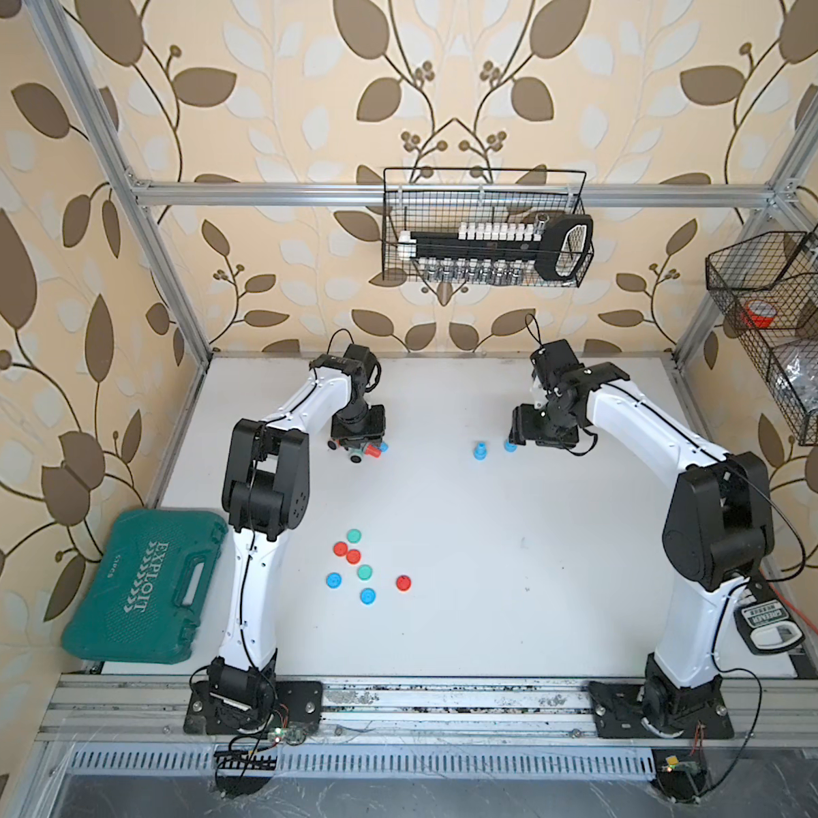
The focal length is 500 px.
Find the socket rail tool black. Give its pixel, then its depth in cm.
(555, 248), 85.1 cm
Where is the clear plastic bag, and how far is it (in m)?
(816, 390), 0.723 m
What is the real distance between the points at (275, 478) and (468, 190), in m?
0.63
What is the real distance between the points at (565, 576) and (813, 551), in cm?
42.6
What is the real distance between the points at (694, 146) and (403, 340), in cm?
69.1
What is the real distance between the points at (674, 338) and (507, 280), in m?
0.58
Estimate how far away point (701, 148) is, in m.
0.88
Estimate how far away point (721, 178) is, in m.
0.92
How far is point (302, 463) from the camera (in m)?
0.61
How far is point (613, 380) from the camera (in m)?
0.67
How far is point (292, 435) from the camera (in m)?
0.62
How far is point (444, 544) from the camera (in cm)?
92.3
